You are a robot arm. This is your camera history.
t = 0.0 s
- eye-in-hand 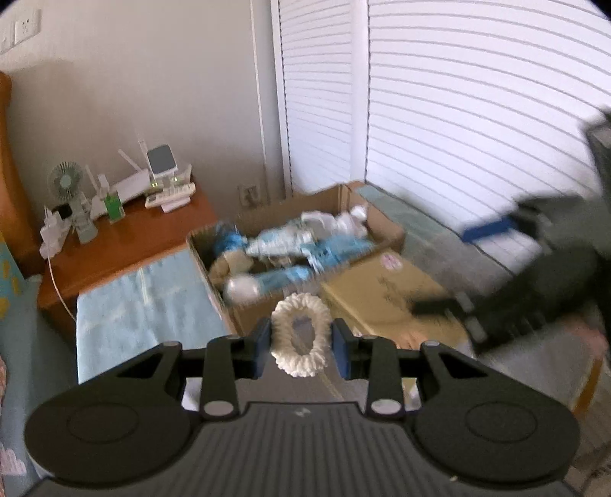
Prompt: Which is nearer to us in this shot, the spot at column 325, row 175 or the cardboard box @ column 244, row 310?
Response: the cardboard box @ column 244, row 310

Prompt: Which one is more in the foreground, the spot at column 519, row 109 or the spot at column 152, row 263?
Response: the spot at column 519, row 109

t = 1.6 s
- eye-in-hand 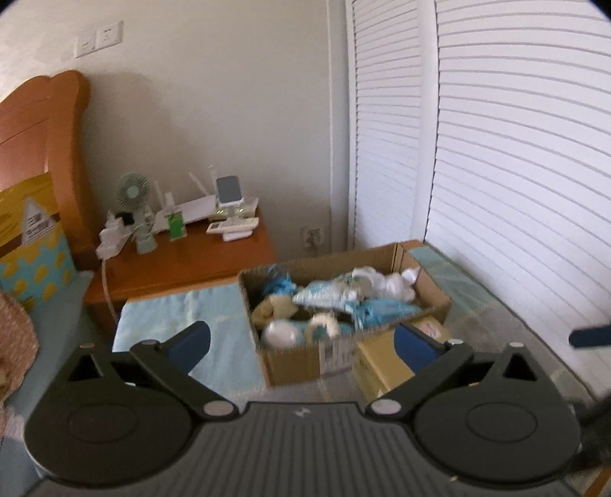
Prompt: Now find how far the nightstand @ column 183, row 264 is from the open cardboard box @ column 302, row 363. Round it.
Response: about 0.45 m

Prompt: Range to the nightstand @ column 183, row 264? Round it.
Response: about 0.62 m

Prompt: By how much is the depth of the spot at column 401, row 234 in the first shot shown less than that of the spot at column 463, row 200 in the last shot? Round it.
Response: 0.12 m

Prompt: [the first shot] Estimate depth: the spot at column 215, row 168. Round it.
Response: about 0.91 m

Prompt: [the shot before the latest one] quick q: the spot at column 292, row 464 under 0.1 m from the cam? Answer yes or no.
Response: yes

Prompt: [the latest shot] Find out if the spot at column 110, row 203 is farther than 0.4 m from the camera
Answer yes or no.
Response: yes

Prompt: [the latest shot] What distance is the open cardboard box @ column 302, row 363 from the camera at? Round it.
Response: about 0.27 m

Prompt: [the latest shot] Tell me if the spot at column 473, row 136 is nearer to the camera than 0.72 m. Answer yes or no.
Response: yes

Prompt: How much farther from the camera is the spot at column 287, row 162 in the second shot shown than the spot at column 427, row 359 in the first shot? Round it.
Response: 0.84 m

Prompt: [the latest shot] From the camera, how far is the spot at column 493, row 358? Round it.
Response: about 0.07 m

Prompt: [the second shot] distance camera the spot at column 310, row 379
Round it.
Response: about 0.29 m

